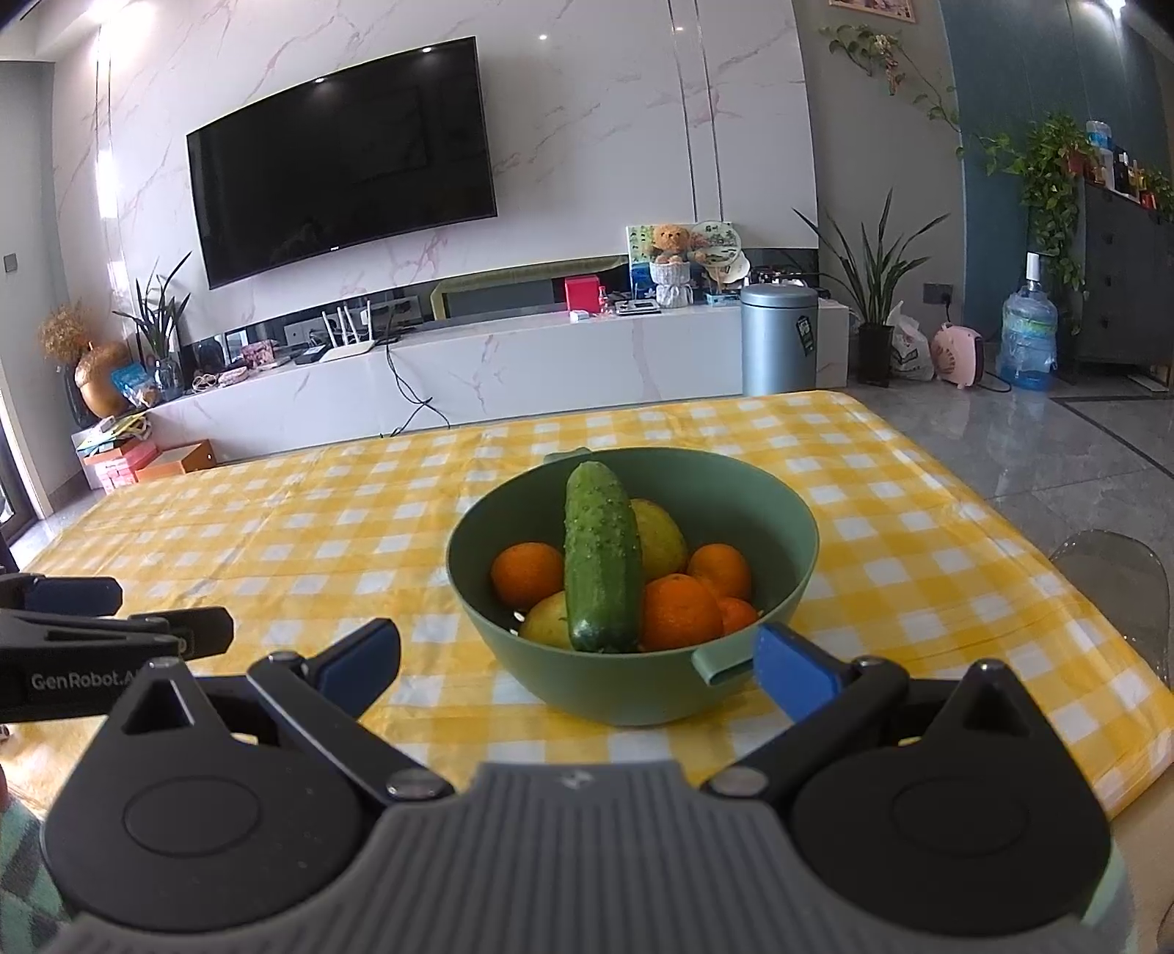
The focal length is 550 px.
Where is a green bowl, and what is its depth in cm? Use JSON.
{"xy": [719, 498], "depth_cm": 35.5}
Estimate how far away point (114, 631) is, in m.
0.11
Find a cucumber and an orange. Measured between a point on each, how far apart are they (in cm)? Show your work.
Cucumber: pixel (605, 574), depth ≈ 23.9 cm
Orange: pixel (527, 571), depth ≈ 31.4 cm
Difference in the image plane ≈ 4.2 cm
Depth difference = 31.4 - 23.9 = 7.5 cm
Straight-line distance = √(difference in the image plane² + depth difference²) = √(4.2² + 7.5²) = 8.6 cm
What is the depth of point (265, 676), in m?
0.08
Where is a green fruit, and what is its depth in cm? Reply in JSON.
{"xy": [662, 541], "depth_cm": 33.2}
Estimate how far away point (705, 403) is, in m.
0.66
